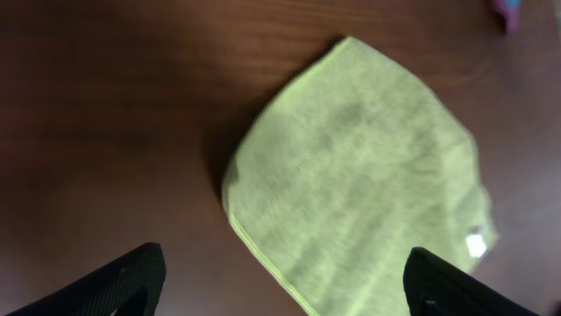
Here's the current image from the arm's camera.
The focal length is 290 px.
Input: How should I move, left or right, to get my gripper in line with the green cloth at pixel [353, 188]?
Output: right
Input: Given the gripper's current pointing direction, how far ahead of the fingertips is the green cloth at pixel [353, 188] (centimetres)?
Output: 13.1 cm
